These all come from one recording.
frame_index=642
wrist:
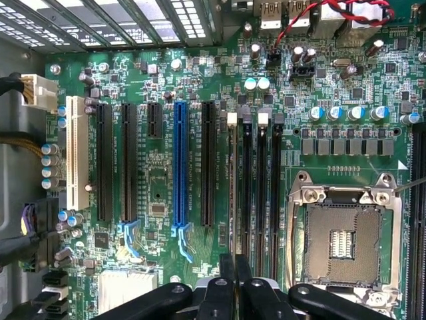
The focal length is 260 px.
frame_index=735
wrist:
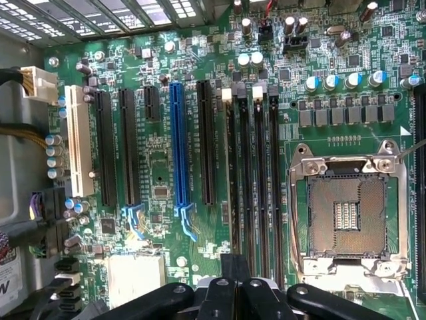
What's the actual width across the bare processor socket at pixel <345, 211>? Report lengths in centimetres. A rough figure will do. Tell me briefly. I'd estimate 8 cm.
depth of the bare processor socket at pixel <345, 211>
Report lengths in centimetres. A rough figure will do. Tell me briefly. About 18 cm.
